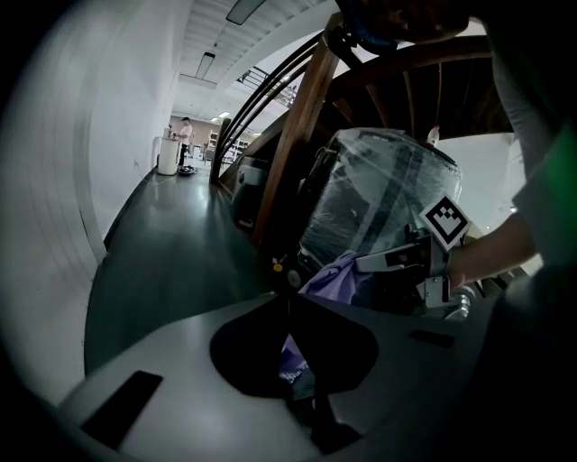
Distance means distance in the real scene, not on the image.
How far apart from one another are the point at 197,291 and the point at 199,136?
7.025m

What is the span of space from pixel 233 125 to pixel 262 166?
4.271 ft

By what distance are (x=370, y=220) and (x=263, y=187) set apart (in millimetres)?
944

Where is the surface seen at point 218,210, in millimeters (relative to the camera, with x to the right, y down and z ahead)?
(-810, -218, 1541)

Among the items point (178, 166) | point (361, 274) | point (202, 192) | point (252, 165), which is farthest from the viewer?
point (178, 166)

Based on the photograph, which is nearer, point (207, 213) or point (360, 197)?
point (360, 197)

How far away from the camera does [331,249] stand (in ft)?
2.199

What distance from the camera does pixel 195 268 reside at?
2.470 ft

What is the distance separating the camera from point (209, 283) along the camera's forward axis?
0.703m

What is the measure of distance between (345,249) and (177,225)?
133.4 centimetres

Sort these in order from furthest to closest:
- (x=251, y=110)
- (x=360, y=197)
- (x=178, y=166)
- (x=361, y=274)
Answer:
(x=178, y=166), (x=251, y=110), (x=360, y=197), (x=361, y=274)

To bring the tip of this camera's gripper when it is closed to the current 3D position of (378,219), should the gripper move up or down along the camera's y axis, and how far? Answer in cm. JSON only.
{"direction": "up", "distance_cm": 9.2}

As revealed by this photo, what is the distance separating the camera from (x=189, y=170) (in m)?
2.426

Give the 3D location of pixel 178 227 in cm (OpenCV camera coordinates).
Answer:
(-93.8, -0.8, 100.8)

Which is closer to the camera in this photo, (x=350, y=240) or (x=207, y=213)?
(x=350, y=240)

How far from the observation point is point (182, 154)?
3093 millimetres

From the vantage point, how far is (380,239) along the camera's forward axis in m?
0.513

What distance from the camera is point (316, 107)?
2.457 feet

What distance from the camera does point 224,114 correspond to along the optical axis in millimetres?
3951

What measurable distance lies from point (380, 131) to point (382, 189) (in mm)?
272

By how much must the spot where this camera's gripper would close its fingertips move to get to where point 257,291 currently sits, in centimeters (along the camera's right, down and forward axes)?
(-18.0, 33.0, 66.3)

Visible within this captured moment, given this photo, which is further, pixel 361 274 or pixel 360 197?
pixel 360 197

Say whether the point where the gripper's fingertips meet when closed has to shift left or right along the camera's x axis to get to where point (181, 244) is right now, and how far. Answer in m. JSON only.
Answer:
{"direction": "left", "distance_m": 0.787}

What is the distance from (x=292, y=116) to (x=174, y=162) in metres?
2.651

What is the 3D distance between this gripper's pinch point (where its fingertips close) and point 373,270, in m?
0.144

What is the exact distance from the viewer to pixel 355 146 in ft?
1.762

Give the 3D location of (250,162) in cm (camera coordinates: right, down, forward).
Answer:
(-32.9, -61.0, 116.8)
